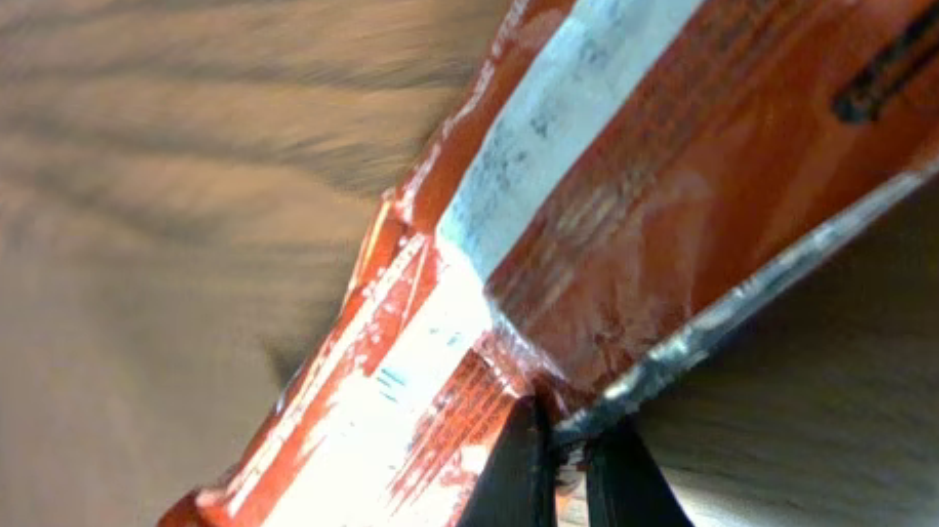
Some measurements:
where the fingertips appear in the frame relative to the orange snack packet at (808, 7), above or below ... below
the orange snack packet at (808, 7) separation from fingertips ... 0.067 meters
